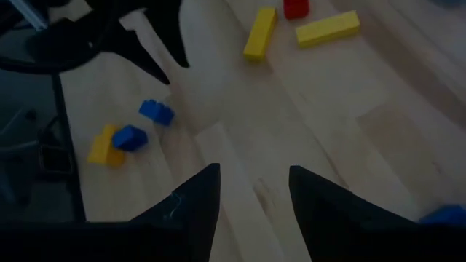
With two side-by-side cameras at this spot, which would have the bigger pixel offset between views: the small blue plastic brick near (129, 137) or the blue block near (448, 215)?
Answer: the blue block
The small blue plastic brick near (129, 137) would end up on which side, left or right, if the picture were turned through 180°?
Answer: right
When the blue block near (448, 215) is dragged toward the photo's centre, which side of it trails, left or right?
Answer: right
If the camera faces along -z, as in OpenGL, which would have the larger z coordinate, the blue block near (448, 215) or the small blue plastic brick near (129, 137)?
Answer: the blue block
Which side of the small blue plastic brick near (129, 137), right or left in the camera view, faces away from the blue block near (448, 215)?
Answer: left
